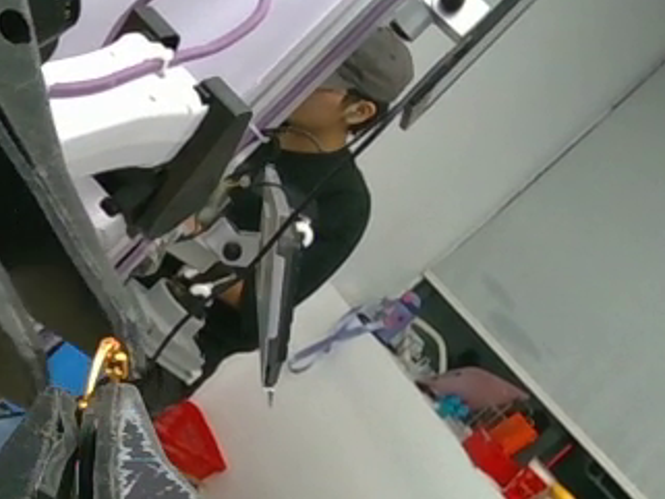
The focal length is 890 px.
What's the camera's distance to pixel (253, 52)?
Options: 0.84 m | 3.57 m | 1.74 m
0.84 m
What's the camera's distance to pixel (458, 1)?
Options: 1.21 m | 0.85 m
0.85 m
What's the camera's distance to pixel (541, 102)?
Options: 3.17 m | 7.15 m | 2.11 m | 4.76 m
3.17 m
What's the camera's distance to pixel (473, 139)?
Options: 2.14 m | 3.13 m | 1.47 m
3.13 m
